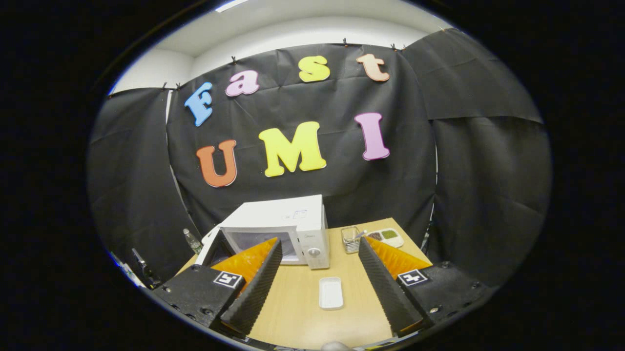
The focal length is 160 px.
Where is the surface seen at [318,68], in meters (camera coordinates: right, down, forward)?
(0.018, -0.792, 0.748)

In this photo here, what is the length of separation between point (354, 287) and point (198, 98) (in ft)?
4.952

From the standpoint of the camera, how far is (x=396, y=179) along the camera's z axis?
2.830 ft

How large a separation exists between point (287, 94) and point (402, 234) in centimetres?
107.1

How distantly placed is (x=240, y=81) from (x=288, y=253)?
1.174 metres

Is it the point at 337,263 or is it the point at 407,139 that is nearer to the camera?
the point at 337,263

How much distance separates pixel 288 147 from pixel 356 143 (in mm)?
385

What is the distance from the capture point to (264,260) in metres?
0.102

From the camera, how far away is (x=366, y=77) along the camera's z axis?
74.2 centimetres

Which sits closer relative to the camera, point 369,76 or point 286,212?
point 286,212

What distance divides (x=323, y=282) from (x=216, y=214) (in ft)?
2.989

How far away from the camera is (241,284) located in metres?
0.063

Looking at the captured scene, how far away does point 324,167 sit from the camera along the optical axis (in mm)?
882

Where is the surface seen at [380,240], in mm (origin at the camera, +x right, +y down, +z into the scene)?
(295, 315, 616)

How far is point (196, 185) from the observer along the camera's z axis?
88.9 centimetres

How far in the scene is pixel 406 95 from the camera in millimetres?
732

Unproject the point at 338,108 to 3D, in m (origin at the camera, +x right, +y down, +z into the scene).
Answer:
(0.129, -0.459, 0.812)

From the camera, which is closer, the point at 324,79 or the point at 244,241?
the point at 244,241

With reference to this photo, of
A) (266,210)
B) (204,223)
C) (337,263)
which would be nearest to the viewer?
(337,263)

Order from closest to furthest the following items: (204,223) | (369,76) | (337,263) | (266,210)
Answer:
(337,263) → (266,210) → (369,76) → (204,223)

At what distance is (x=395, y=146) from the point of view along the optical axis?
0.820 meters

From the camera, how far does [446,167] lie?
2.327 ft

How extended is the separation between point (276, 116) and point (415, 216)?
46.53 inches
